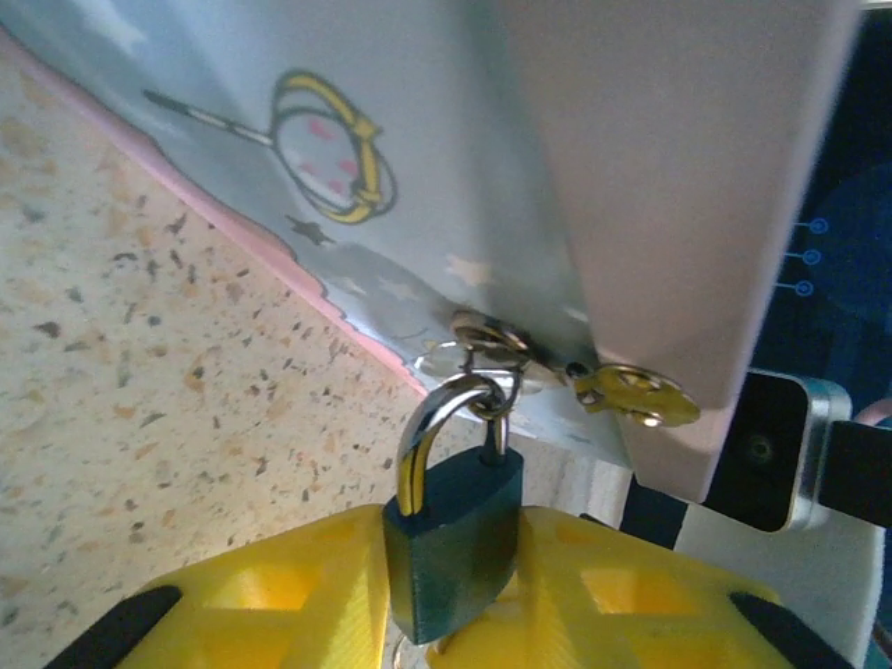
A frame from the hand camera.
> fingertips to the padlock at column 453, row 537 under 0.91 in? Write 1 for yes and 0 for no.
1
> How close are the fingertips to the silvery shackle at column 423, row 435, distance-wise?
1.0 in
